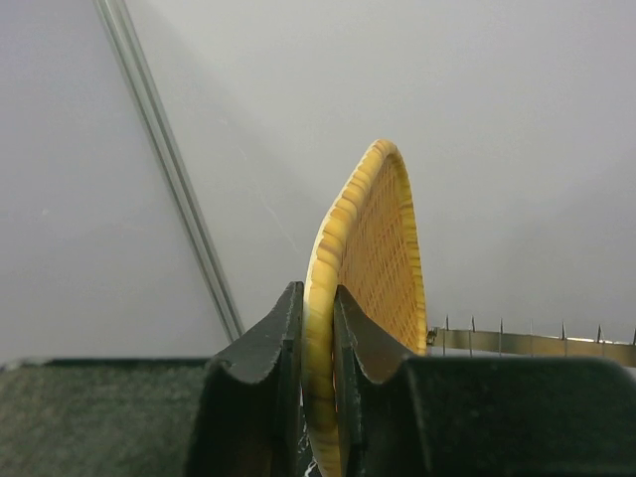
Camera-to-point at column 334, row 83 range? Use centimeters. 50.2cm.
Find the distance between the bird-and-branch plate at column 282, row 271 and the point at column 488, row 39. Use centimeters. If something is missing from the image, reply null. null
